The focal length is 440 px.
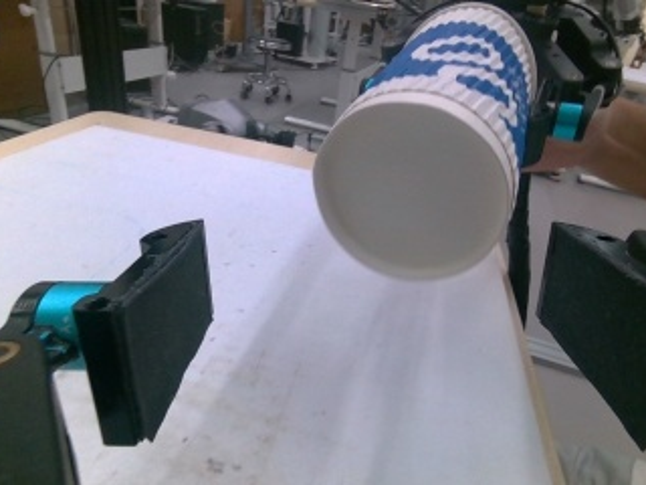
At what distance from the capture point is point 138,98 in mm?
2714

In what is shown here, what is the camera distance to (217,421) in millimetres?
224

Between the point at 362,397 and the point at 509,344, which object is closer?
the point at 362,397

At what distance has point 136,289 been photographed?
71 mm

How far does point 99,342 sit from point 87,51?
1.416m

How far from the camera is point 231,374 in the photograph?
25.1 centimetres

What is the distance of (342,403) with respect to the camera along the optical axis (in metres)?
0.244

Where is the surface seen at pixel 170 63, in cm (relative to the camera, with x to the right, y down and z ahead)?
(-127.9, -150.1, 370.1)

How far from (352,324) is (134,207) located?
9.12 inches

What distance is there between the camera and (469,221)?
119 millimetres

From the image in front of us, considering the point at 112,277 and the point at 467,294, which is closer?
the point at 112,277

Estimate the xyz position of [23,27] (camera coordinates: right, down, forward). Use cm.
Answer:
(-145.7, -104.6, 215.4)

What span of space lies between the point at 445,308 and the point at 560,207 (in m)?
2.275

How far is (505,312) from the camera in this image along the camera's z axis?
33.6 cm

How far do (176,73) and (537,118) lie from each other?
385.5 cm

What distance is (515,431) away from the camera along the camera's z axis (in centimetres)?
24.2

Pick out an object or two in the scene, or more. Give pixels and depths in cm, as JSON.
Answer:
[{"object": "cup", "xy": [426, 152], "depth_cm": 11.5}]
